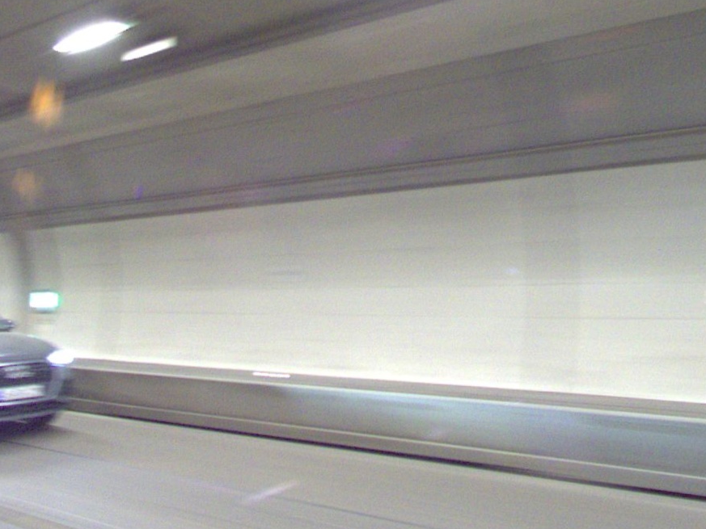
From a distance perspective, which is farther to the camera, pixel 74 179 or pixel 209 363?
pixel 74 179

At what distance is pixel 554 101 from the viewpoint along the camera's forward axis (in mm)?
11016

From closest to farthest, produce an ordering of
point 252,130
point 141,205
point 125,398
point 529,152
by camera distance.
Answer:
1. point 125,398
2. point 529,152
3. point 252,130
4. point 141,205

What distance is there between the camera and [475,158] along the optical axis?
39.4 feet

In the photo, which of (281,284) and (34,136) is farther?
(34,136)

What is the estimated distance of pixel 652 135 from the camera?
416 inches

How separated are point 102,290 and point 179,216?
3.14 metres

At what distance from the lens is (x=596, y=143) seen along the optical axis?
11.0 m

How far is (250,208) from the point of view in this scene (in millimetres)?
14688

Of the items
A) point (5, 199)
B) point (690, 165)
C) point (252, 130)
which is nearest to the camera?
point (690, 165)

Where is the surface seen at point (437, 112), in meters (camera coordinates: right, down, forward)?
(1.21, -2.14, 11.94)

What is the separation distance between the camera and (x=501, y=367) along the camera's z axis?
466 inches

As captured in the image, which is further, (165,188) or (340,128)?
(165,188)

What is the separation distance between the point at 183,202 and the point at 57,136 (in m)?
3.21

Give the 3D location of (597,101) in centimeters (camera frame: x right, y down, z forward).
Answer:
(310, -203, 1070)

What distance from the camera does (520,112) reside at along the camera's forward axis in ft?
37.1

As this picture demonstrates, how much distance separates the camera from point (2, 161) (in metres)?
18.0

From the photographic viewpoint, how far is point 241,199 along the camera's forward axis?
1471cm

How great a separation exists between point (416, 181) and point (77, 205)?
847 centimetres

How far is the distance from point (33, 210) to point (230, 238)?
6245mm

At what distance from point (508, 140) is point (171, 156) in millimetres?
6653

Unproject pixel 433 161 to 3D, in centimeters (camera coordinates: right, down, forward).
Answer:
(119, -151, 1238)

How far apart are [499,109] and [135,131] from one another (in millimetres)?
7260
